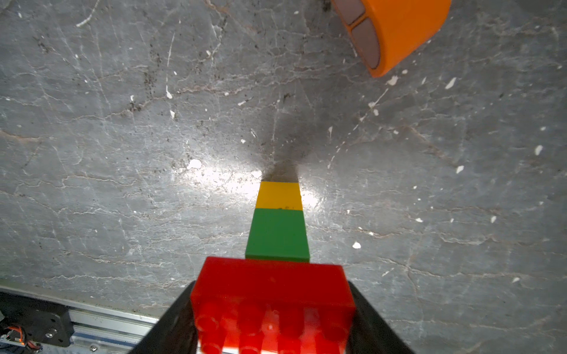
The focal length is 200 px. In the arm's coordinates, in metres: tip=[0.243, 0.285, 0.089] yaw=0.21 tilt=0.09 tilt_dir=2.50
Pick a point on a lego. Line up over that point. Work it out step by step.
Lego: pixel (278, 306)
Spot straight below the gripper: (274, 290)
Gap right in the image ≈ 0.002 m
Gap up in the image ≈ 0.011 m (measured parallel to the ground, though from here the point appears below the landing spot)
Image right, in the arm's axes = (cos(yaw), sin(yaw)) = (cos(0.21), sin(0.21)) = (0.978, 0.208)
Image up, in the arm's axes = (-sin(yaw), cos(yaw)) = (-0.208, 0.978)
Move = gap right * image right + gap up * image up = 0.002 * (0.978, 0.208) + 0.011 * (-0.208, 0.978) = (0.000, 0.011) m
New position = tip + move = (0.243, 0.285) + (0.000, 0.011) = (0.243, 0.296) m
Length of the move = sqrt(0.000^2 + 0.011^2) = 0.011 m
Lined up already (within 0.02 m)? 0.011 < 0.02, so yes
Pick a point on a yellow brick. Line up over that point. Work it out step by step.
Yellow brick: pixel (278, 194)
Spot straight below the gripper: (274, 290)
Gap right in the image ≈ -0.001 m
Gap up in the image ≈ 0.016 m
Image right, in the arm's axes = (cos(yaw), sin(yaw)) = (cos(0.21), sin(0.21)) = (0.978, 0.208)
Image up, in the arm's axes = (-sin(yaw), cos(yaw)) = (-0.208, 0.978)
Move = gap right * image right + gap up * image up = -0.001 * (0.978, 0.208) + 0.016 * (-0.208, 0.978) = (-0.004, 0.015) m
New position = tip + move = (0.243, 0.285) + (-0.004, 0.015) = (0.239, 0.300) m
Length of the move = sqrt((-0.004)^2 + 0.015^2) = 0.016 m
Lined up already (within 0.02 m)? 0.016 < 0.02, so yes
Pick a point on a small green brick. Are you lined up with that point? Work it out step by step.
Small green brick: pixel (278, 235)
Spot straight below the gripper: (274, 290)
Gap right in the image ≈ 0.001 m
Gap up in the image ≈ 0.013 m
Image right, in the arm's axes = (cos(yaw), sin(yaw)) = (cos(0.21), sin(0.21)) = (0.978, 0.208)
Image up, in the arm's axes = (-sin(yaw), cos(yaw)) = (-0.208, 0.978)
Move = gap right * image right + gap up * image up = 0.001 * (0.978, 0.208) + 0.013 * (-0.208, 0.978) = (-0.002, 0.013) m
New position = tip + move = (0.243, 0.285) + (-0.002, 0.013) = (0.241, 0.298) m
Length of the move = sqrt((-0.002)^2 + 0.013^2) = 0.013 m
Lined up (within 0.02 m)? 0.013 < 0.02, so yes
